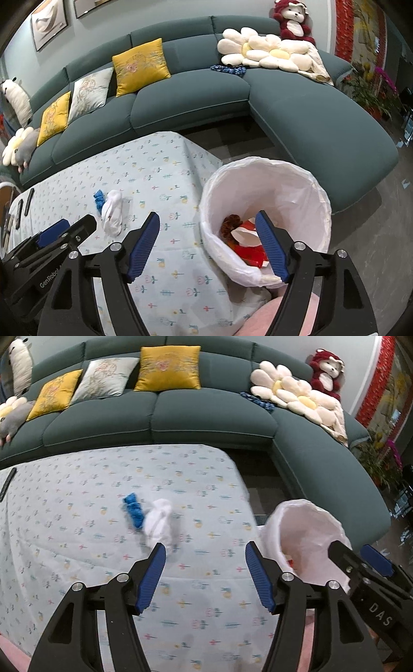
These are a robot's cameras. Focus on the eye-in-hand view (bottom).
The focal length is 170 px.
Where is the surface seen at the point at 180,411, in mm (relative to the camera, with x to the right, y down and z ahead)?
(-125, -449, 718)

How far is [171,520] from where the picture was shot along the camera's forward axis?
0.998 feet

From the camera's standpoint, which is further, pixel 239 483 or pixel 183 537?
pixel 239 483

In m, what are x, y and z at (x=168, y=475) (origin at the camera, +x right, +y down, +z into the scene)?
(-0.086, -0.063, 0.370)

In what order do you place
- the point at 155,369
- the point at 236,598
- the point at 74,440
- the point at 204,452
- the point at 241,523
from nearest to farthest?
the point at 236,598
the point at 241,523
the point at 204,452
the point at 74,440
the point at 155,369

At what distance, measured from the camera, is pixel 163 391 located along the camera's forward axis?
0.877 m

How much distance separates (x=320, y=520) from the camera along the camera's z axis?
0.362 m

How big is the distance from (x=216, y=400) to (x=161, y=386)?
378 mm

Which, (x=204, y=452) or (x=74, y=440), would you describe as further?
(x=74, y=440)

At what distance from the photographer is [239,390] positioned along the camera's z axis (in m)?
1.043

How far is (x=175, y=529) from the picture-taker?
0.969 ft

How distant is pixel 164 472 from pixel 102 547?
0.217m

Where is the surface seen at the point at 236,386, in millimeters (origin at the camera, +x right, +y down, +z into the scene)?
(226, -888, 1019)

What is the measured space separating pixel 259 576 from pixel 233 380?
134.2 centimetres

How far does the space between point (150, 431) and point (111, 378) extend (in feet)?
1.739

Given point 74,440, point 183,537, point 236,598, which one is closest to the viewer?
point 236,598

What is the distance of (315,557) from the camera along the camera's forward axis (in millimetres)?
392

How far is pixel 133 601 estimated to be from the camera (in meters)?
0.063

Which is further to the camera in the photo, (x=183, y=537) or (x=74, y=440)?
(x=74, y=440)

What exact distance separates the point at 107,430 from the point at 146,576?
2.715 ft

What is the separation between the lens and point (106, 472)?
0.349 m

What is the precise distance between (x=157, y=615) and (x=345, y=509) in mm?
708

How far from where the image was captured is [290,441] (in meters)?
0.736
